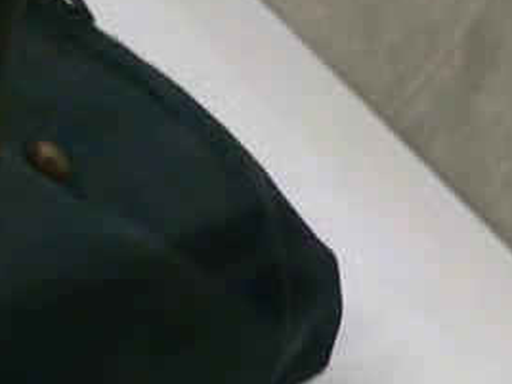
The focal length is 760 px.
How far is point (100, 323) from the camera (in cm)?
18.1
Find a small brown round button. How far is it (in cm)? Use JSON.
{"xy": [42, 153], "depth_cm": 21.0}
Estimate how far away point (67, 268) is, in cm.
18.1
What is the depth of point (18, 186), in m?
0.191
